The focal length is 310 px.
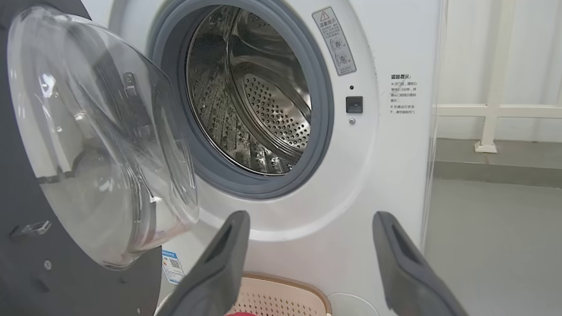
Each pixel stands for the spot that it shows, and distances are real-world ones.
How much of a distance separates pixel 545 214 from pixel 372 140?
838mm

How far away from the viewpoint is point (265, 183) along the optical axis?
55.3 cm

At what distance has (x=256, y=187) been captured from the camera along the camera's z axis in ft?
1.847

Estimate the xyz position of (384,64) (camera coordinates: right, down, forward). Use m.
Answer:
(0.122, -0.109, 0.375)

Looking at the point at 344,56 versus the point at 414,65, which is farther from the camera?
the point at 344,56

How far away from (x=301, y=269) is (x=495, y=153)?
1.019 meters

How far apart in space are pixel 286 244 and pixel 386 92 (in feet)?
1.039

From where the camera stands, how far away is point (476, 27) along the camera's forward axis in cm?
115.9

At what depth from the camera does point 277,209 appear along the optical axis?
560mm

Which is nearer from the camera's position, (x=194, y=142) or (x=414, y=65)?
(x=414, y=65)

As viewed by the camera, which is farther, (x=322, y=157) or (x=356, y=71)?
(x=322, y=157)

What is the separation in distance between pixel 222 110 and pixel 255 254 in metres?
0.442

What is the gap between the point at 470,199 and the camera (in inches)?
40.00

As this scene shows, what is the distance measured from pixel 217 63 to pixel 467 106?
0.949 metres

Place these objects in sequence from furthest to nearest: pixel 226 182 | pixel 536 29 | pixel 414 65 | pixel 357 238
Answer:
pixel 536 29 → pixel 226 182 → pixel 357 238 → pixel 414 65

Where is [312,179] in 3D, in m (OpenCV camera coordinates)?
(0.050, 0.035, 0.503)

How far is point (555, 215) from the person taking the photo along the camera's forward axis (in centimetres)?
86.3

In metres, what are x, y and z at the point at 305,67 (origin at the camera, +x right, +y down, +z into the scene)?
(0.032, -0.122, 0.439)

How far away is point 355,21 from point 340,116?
12.1 cm

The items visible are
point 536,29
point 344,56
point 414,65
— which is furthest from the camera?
point 536,29

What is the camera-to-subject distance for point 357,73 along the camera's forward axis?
0.412 meters

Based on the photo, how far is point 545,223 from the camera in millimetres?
838

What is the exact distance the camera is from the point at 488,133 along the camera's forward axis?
1.166 meters
